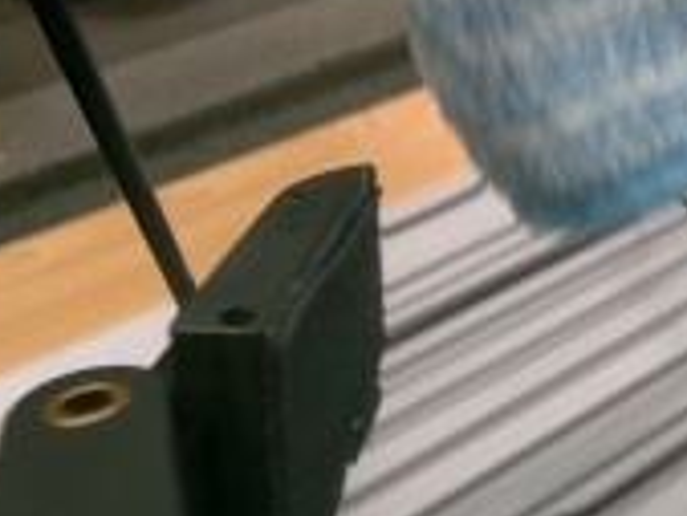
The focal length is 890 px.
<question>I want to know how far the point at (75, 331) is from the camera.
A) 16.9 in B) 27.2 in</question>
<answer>A) 16.9 in</answer>
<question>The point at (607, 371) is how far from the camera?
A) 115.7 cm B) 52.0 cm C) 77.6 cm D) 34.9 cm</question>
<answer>D) 34.9 cm</answer>
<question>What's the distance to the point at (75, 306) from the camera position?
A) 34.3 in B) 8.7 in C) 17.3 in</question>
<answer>C) 17.3 in</answer>
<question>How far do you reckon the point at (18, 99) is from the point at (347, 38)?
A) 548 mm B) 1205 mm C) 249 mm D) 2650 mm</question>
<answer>A) 548 mm</answer>
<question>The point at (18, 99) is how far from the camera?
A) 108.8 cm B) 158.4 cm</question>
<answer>B) 158.4 cm</answer>
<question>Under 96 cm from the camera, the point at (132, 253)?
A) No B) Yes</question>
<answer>B) Yes</answer>
